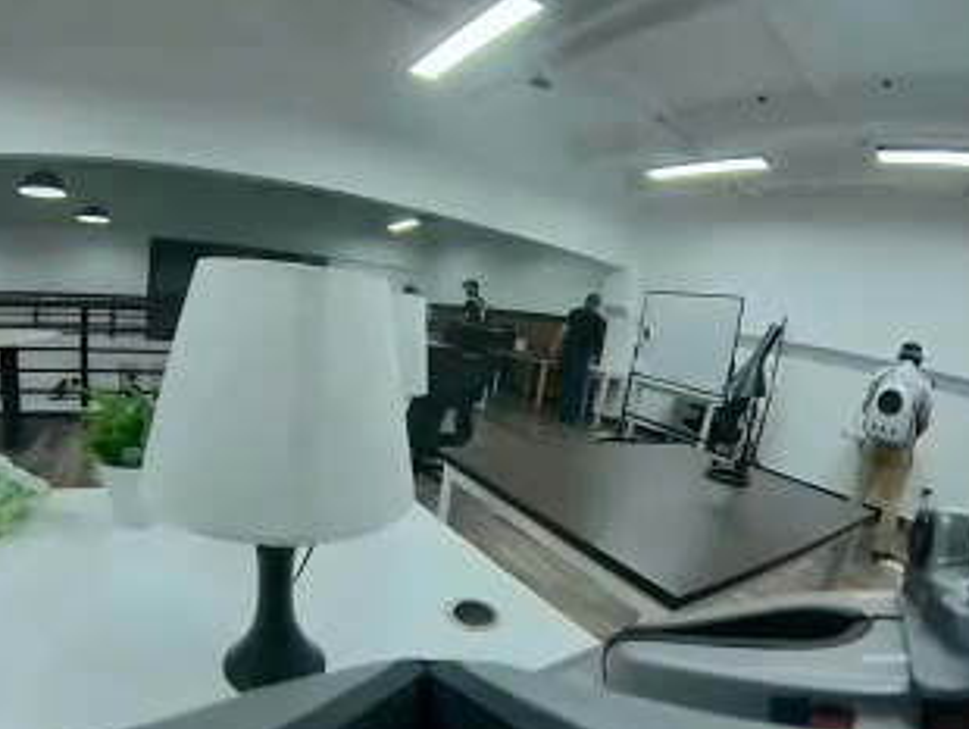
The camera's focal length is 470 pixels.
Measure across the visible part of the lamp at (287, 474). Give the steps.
Real size ≈ 17.8 cm
Edges: (145, 474), (407, 474)
Size in the image = 407 − 145 = 262 px
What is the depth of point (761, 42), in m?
2.207
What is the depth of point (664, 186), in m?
5.094
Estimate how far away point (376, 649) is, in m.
0.460
